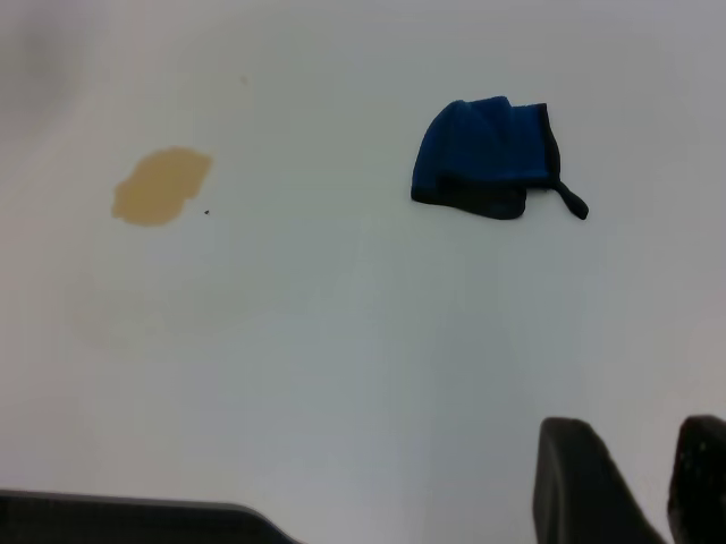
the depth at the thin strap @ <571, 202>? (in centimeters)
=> roughly 59.6 centimeters
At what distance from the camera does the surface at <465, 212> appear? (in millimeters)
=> roughly 596 millimeters
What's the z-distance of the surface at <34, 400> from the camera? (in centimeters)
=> roughly 51.6 centimeters
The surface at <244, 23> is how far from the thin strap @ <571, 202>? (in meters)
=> roughly 0.396 meters
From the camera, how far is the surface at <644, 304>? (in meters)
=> roughly 0.541 meters
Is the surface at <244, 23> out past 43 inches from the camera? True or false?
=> false
